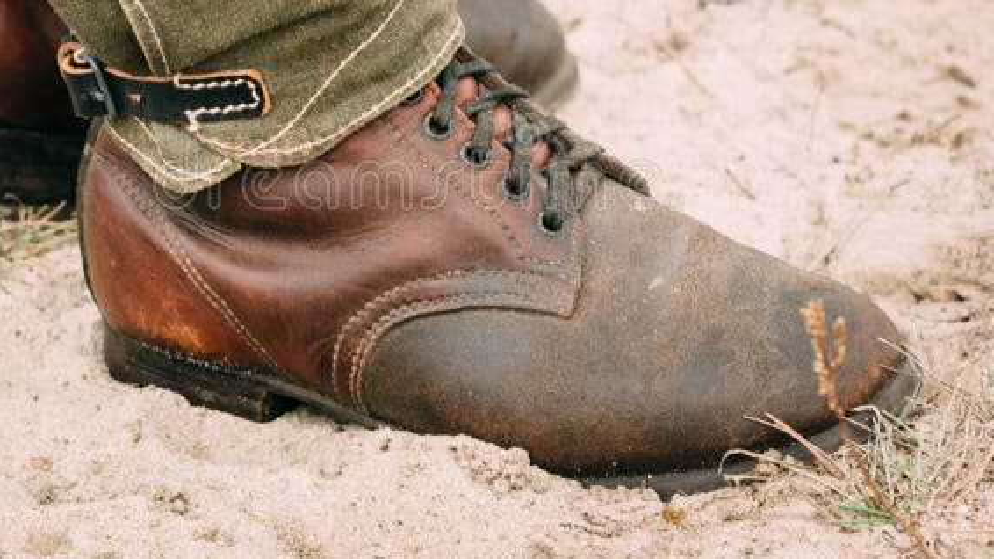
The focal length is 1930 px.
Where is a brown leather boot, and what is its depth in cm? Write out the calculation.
Location: (471, 299)
Opposite edges: (85, 236), (907, 370)
Span in pixels = √((907 - 85)² + (370 - 236)²) = 833 px
Real span ≈ 27.6 cm
Distance = focal length · real span / span in pixels = 1930 · 27.6 / 833 = 63.9 cm
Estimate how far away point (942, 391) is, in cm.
65.7
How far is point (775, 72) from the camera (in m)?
0.880
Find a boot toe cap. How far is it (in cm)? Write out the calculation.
Location: (640, 364)
Opposite edges: (366, 391), (898, 343)
Span in pixels = √((898 - 366)² + (391 - 343)²) = 534 px
Real span ≈ 17.5 cm
Distance = focal length · real span / span in pixels = 1930 · 17.5 / 534 = 63.2 cm
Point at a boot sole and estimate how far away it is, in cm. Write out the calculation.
Location: (285, 398)
Opposite edges: (109, 370), (903, 412)
Span in pixels = √((903 - 109)² + (412 - 370)²) = 795 px
Real span ≈ 27.8 cm
Distance = focal length · real span / span in pixels = 1930 · 27.8 / 795 = 67.5 cm
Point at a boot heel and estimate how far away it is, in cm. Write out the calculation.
Location: (190, 378)
Opposite edges: (102, 347), (288, 410)
Span in pixels = √((288 - 102)² + (410 - 347)²) = 196 px
Real span ≈ 6.9 cm
Distance = focal length · real span / span in pixels = 1930 · 6.9 / 196 = 67.9 cm
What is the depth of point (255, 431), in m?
0.670
